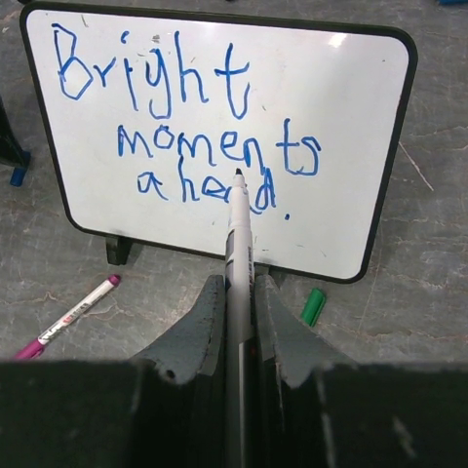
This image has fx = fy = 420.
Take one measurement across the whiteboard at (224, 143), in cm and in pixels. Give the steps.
Real size ≈ 29.6 cm
Opposite edges: (46, 131), (393, 156)
Apparent size = √((393 − 46)² + (156 − 131)²) = 348 px
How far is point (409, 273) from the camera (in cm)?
39.2
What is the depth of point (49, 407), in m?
0.032
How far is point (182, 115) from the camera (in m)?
0.333
